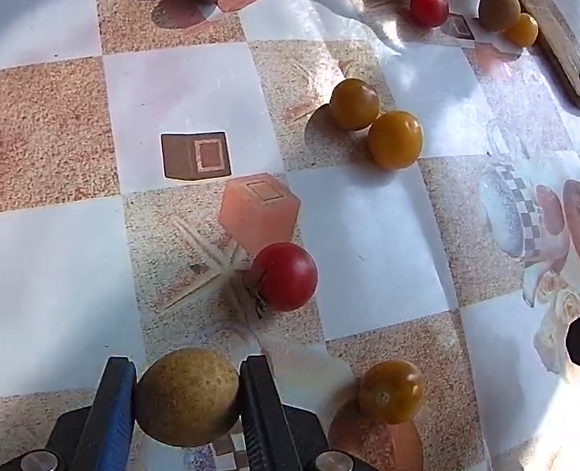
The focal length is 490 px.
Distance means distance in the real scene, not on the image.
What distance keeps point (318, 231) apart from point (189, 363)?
9.1cm

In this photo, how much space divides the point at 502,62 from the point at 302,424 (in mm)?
247

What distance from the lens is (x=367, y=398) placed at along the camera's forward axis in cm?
16.2

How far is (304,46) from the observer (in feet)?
0.702

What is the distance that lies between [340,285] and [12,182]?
0.128 metres

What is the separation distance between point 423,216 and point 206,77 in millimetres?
108

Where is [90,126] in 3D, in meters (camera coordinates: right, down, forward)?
(-0.075, -0.043, 0.173)

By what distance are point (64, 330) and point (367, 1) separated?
0.708 feet

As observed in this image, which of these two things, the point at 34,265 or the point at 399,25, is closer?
the point at 34,265

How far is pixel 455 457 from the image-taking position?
176mm

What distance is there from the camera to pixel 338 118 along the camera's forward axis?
7.75 inches

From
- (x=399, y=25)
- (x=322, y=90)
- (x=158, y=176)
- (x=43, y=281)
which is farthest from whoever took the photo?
(x=399, y=25)

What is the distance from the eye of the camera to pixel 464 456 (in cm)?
17.7

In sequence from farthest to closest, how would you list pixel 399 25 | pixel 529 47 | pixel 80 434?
pixel 529 47, pixel 399 25, pixel 80 434

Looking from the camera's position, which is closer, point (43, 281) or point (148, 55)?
point (43, 281)

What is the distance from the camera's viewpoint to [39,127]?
166mm

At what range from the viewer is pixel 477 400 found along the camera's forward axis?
186 mm

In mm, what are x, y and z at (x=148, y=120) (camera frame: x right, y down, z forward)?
(-54, -45, 180)

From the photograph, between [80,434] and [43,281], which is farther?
[43,281]

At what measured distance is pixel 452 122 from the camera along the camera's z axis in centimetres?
22.6

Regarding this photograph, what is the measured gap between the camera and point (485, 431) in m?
0.183

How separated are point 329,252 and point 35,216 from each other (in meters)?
0.110

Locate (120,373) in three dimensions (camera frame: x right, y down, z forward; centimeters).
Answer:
(-3.9, 3.2, 10.6)
